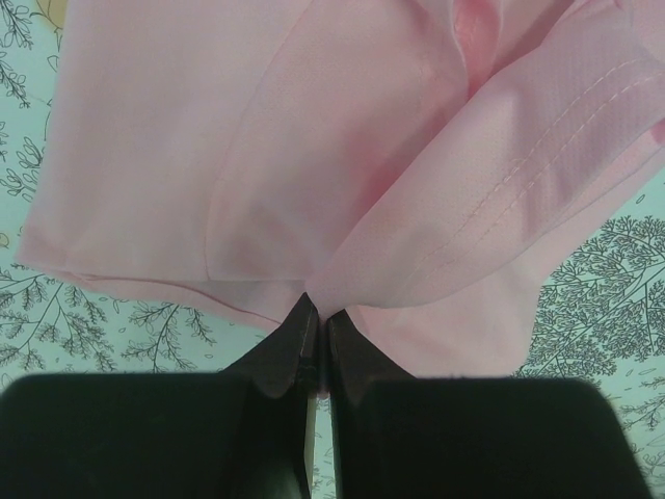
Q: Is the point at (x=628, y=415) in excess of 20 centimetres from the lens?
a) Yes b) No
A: a) Yes
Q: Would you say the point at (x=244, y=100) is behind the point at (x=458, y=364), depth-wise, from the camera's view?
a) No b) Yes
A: a) No
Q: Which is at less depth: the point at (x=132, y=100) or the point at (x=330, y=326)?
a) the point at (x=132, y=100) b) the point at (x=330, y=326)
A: b) the point at (x=330, y=326)
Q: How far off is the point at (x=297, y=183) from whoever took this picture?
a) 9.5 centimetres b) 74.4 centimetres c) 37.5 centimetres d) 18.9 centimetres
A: d) 18.9 centimetres
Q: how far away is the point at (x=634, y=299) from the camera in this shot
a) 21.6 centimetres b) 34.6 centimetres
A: a) 21.6 centimetres
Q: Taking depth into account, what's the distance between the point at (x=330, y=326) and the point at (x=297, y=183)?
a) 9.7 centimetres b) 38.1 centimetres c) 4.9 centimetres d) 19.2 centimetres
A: a) 9.7 centimetres
